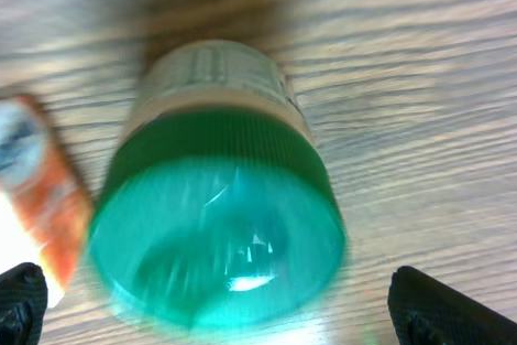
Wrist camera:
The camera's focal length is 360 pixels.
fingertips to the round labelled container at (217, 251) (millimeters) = 14
